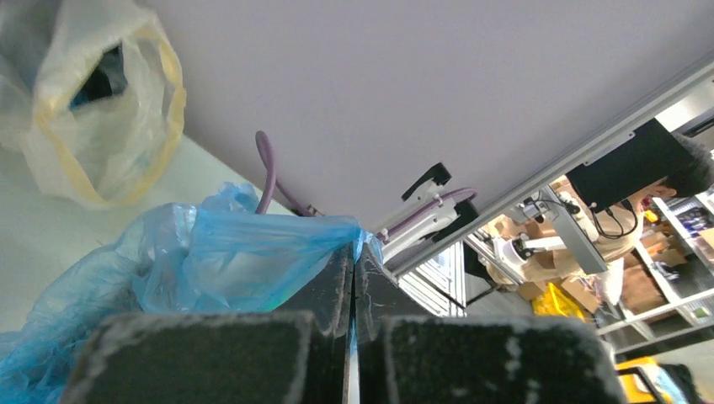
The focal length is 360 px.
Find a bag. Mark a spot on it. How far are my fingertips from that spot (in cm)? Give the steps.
Where the fingertips would meet: pixel (355, 246), depth: about 14.9 cm
Bag: pixel (98, 143), depth: about 64.3 cm
Forward = object depth - fingertip depth = 64.3 - 14.9 = 49.4 cm
Right of the fingertips: about -46.6 cm
Down from the fingertips: about -12.5 cm
Distance = sqrt(forward^2 + right^2 + down^2) = sqrt(49.4^2 + (-46.6)^2 + (-12.5)^2) = 69.1 cm
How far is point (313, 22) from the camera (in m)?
0.653
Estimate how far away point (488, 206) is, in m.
0.845
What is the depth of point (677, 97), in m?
0.630
